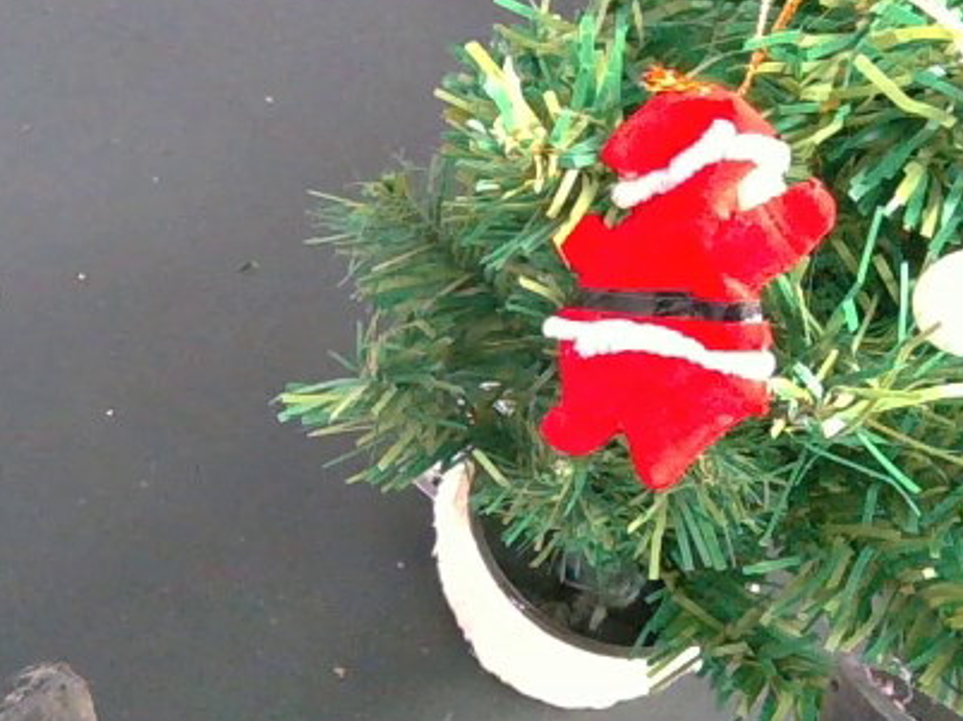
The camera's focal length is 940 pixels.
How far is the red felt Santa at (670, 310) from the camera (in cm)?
13.1
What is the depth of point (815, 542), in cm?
19.6
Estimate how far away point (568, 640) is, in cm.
28.3
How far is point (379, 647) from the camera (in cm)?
33.8
